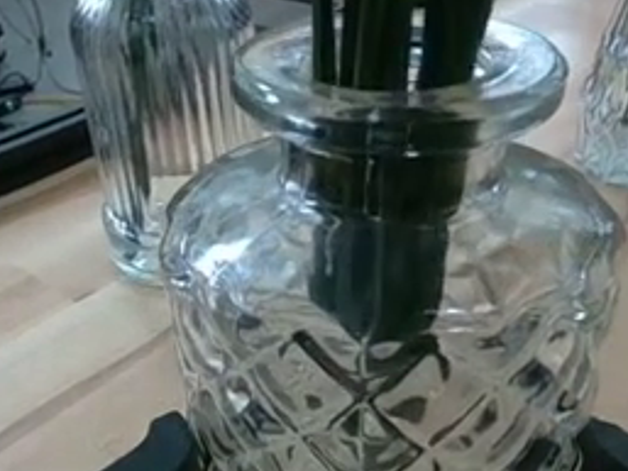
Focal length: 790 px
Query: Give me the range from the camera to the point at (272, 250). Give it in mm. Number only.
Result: 87
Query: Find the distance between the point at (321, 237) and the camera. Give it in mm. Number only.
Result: 85
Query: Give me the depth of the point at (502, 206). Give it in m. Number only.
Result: 0.087
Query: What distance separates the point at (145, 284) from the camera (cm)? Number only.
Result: 29.2
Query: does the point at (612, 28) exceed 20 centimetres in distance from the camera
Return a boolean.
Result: True
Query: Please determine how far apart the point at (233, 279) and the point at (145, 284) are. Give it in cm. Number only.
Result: 21.1
